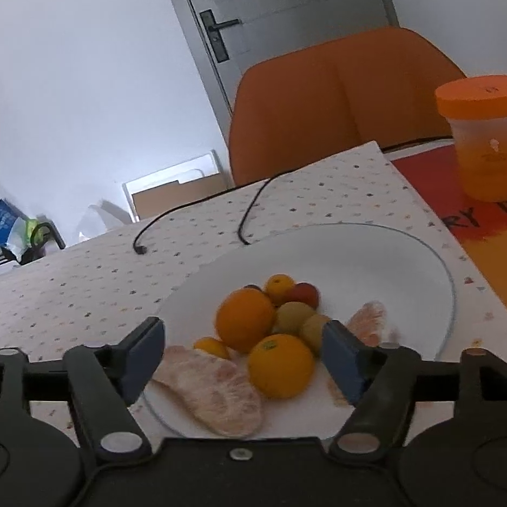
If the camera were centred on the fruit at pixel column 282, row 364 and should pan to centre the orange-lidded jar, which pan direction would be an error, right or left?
Left
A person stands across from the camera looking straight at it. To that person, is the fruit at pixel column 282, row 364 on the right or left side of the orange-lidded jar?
Right
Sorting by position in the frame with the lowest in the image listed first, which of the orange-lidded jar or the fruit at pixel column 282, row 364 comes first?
The fruit
